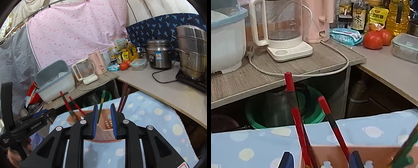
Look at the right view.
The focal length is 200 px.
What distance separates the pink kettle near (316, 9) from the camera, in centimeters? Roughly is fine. It's about 71 cm away.
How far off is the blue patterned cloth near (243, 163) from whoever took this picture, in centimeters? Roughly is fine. The blue patterned cloth near (243, 163) sits about 37 cm away.
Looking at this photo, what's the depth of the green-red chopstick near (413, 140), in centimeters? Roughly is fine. Close to 22 cm.
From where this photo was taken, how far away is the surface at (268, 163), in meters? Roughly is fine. Roughly 0.37 m from the viewpoint.
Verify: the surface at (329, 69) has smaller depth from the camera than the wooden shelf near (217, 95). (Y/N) N
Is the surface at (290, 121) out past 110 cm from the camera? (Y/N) N
